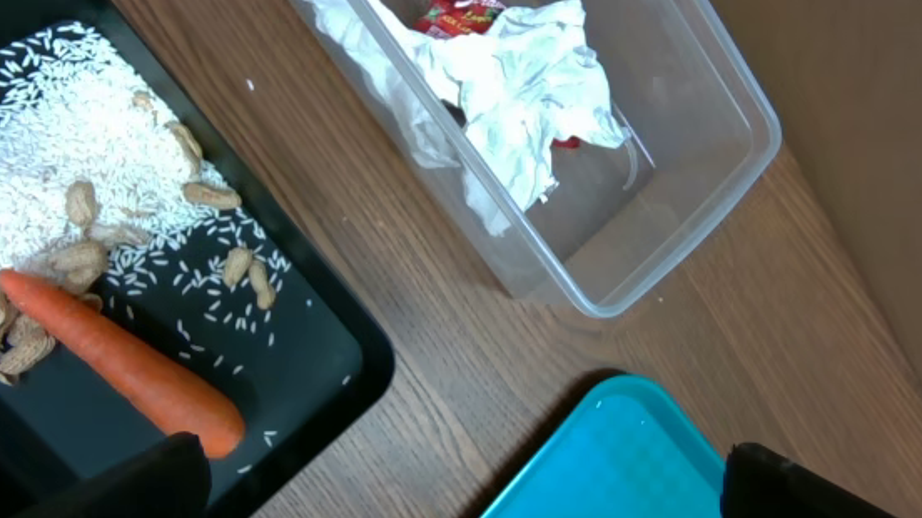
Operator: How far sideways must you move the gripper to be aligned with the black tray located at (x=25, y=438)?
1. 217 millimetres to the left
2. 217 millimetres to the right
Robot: 1.
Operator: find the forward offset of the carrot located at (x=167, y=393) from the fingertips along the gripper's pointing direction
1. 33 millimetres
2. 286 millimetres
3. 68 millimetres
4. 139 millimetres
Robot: 4.
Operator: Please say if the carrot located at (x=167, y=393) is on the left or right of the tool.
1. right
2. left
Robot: 2.
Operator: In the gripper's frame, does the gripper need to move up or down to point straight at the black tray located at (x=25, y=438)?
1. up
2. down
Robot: 2.
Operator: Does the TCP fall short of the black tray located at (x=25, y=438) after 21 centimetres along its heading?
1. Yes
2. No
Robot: 2.
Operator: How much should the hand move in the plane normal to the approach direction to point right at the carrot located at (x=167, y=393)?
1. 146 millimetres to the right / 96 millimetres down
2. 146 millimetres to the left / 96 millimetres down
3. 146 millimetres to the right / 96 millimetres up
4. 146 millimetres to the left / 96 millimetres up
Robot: 2.
